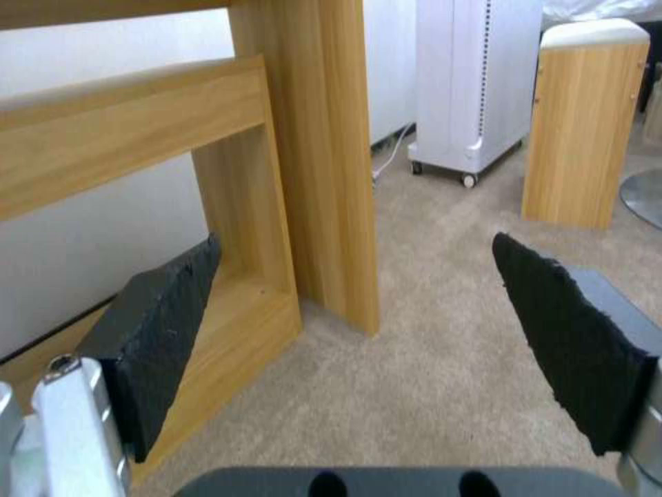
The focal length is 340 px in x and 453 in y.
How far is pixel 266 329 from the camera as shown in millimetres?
749

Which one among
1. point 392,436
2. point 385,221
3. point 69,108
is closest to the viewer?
point 69,108

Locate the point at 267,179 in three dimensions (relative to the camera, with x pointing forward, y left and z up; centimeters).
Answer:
(69.3, 13.1, 9.4)

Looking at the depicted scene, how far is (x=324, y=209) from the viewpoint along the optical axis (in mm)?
752

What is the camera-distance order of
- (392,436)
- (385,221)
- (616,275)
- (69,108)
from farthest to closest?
(385,221), (616,275), (392,436), (69,108)

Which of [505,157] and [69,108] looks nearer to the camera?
[69,108]

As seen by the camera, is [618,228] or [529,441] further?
[618,228]

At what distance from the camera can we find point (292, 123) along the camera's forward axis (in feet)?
2.40

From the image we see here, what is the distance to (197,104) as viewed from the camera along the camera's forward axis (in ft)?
1.81

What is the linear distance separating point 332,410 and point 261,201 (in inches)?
14.22

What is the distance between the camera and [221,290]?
0.84 meters

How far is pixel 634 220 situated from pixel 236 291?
1.14 metres

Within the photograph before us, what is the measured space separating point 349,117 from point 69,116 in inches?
16.63

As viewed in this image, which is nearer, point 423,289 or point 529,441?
point 529,441

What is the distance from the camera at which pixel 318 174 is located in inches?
28.66

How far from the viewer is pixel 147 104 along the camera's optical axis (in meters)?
0.50

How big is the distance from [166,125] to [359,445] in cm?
51.5

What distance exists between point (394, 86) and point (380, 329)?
1.25m

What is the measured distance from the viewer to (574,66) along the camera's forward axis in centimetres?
88.5

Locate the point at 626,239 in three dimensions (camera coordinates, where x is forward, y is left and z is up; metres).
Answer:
(0.905, -0.810, -0.001)

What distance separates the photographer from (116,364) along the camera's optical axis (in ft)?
0.24

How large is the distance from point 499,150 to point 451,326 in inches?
32.53

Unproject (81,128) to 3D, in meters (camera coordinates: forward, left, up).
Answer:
(0.445, 0.335, 0.112)
